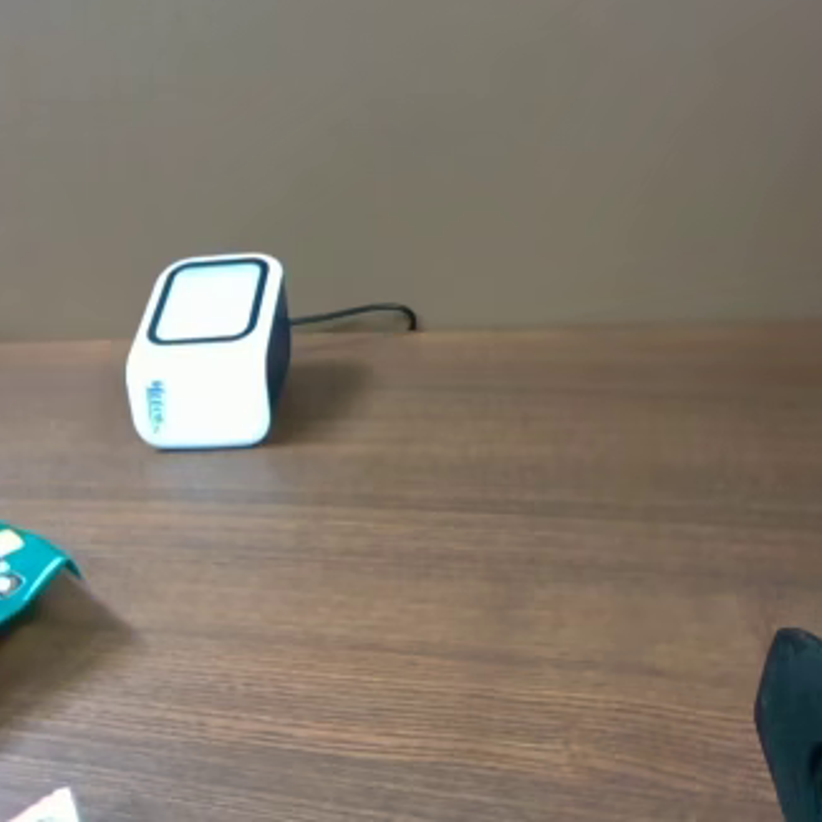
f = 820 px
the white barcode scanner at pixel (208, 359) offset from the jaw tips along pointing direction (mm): 381
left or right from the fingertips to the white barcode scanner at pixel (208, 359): left
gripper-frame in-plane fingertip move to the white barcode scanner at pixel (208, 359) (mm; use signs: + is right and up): -98, -132
